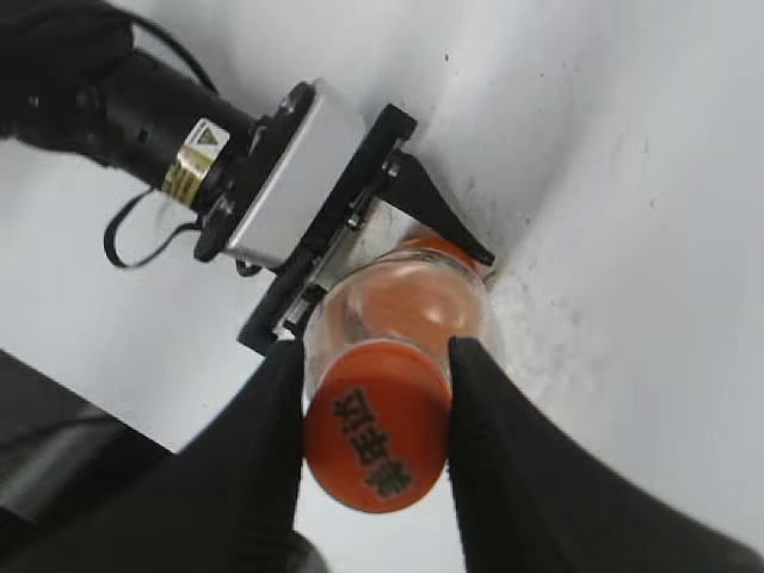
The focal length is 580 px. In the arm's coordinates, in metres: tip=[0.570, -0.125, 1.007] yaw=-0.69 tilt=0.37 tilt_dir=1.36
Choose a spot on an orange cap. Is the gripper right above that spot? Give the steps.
Orange cap: pixel (381, 439)
Spot straight below the gripper: (379, 387)
Offset right in the image: about 0.004 m
Offset up in the image: about -0.003 m
Image right, in the arm's axes = (cos(yaw), sin(yaw)) = (cos(-0.69), sin(-0.69)) = (0.771, -0.637)
Image up, in the arm's axes = (-sin(yaw), cos(yaw)) = (0.637, 0.771)
Move = offset right * image right + offset up * image up = 0.004 * (0.771, -0.637) + (-0.003) * (0.637, 0.771) = (0.001, -0.005) m
New position = tip + move = (0.570, -0.125) + (0.001, -0.005) = (0.571, -0.130) m
Length of the move = sqrt(0.001^2 + (-0.005)^2) = 0.005 m
Lined up (within 0.02 m)? 0.005 < 0.02, so yes
